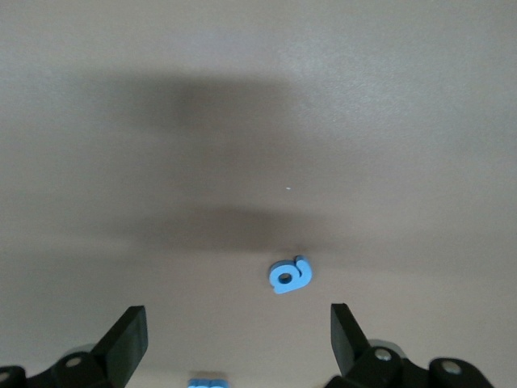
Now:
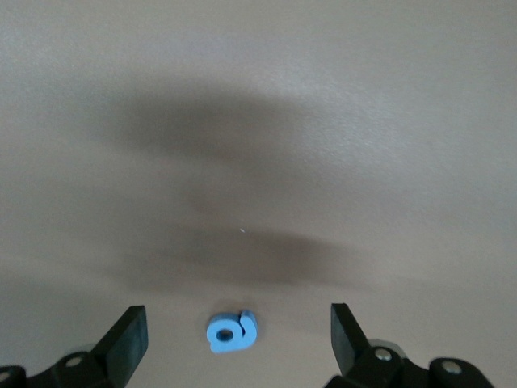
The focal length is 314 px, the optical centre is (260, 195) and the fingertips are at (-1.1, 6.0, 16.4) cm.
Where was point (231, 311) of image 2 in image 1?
[287, 258]
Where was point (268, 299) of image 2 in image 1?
[318, 243]
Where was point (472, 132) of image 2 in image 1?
[478, 72]
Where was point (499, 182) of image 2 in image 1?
[507, 113]
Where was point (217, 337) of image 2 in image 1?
[279, 281]
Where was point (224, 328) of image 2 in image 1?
[283, 273]
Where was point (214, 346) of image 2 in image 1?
[277, 288]
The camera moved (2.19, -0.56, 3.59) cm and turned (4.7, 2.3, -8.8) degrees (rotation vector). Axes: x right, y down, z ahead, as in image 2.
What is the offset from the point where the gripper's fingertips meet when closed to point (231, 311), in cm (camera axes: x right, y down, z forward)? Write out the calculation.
Match in image 1: (287, 258)
Lens distortion: small
Corrected for the turn = (287, 258) rotated by (-4.7, -2.3, 8.8) degrees = (263, 288)
Parallax in x = 263 − 231 = 32 px
Pixels from centre = 263 − 260 = 3 px
Depth = (focal length × move right − pixels from centre × move ahead) / parallax = (314 × 2.19 − 3 × 3.59) / 32 = (687.66 − 10.77) / 32 = 676.89 / 32 = 21.2 cm
Right of the camera = (x − centre x) × depth / focal length = (231 − 260) × 21.2 / 314 = -2.0 cm
Down from the camera = (y − centre y) × depth / focal length = (311 − 195) × 21.2 / 314 = 7.8 cm
From the fingertips = (right, down, depth) − fingertips = (-2.0, 7.8, 21.2) − (-1.1, 6.0, 16.4) = (-0.9, 1.8, 4.8) cm
Between the fingers? no
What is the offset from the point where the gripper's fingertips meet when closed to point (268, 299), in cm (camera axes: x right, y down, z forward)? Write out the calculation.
Match in image 1: (318, 243)
Lens distortion: small
Corrected for the turn = (318, 243) rotated by (-4.7, -2.3, 8.8) degrees = (296, 277)
Parallax in x = 296 − 268 = 28 px
Pixels from centre = 296 − 260 = 36 px
Depth = (focal length × move right − pixels from centre × move ahead) / parallax = (314 × 2.19 − 36 × 3.59) / 28 = (687.66 − 129.24) / 28 = 558.42 / 28 = 19.9 cm
Right of the camera = (x − centre x) × depth / focal length = (268 − 260) × 19.9 / 314 = 0.5 cm
Down from the camera = (y − centre y) × depth / focal length = (299 − 195) × 19.9 / 314 = 6.6 cm
From the fingertips = (right, down, depth) − fingertips = (0.5, 6.6, 19.9) − (-1.1, 6.0, 16.4) = (1.6, 0.6, 3.5) cm
Between the fingers? no
